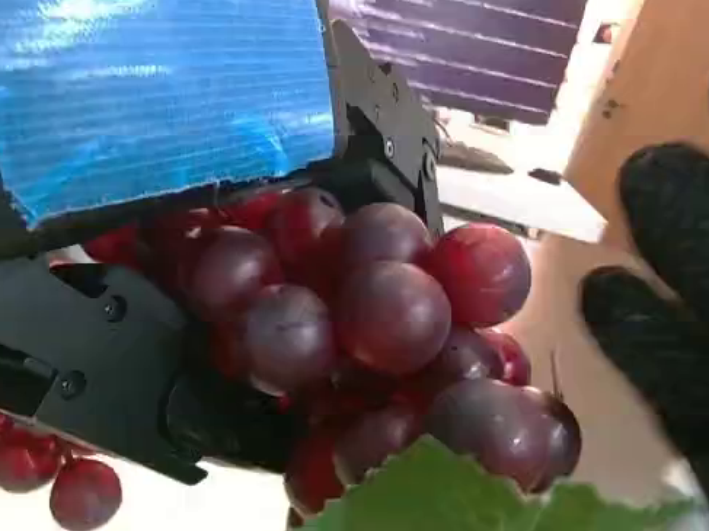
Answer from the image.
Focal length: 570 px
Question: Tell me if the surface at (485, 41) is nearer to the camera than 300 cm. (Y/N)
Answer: Y

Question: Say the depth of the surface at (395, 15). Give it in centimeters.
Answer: Around 125.0 cm.

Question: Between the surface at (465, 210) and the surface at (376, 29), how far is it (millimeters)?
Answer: roughly 442 mm

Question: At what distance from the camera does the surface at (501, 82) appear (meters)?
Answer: I'd estimate 1.330 m.

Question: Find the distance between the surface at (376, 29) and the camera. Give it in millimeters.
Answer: 1263 mm or so.

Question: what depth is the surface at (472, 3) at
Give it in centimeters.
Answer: Close to 124.2 cm.

